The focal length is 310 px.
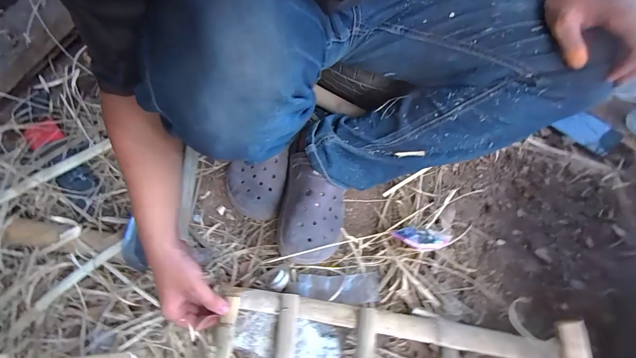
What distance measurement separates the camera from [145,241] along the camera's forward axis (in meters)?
0.378

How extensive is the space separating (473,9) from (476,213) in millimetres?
333

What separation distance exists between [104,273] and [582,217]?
0.814m

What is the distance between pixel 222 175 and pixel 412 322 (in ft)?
1.394

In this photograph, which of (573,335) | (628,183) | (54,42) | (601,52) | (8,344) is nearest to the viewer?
(573,335)

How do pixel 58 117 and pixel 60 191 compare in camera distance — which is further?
pixel 58 117

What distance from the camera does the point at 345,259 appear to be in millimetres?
531

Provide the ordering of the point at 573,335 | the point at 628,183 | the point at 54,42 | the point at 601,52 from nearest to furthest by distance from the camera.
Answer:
the point at 573,335
the point at 601,52
the point at 628,183
the point at 54,42

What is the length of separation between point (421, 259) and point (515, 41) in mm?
333

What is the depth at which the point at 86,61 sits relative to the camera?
702 mm

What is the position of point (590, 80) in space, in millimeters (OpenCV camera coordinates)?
(321, -116, 372)

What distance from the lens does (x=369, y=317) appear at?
16.72 inches

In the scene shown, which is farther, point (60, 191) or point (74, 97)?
point (74, 97)

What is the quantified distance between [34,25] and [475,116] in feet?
2.768

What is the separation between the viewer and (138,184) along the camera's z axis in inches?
14.57

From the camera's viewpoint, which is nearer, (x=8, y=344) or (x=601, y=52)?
(x=601, y=52)

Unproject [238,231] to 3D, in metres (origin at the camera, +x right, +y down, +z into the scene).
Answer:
(-0.145, 0.096, 0.564)

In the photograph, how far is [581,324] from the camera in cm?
32.0

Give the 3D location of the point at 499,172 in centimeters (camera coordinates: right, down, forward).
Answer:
(34.6, -1.2, 59.8)

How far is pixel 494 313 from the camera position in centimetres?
48.1

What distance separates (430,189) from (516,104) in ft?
0.725

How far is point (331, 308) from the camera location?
17.00 inches

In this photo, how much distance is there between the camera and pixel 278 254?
551mm
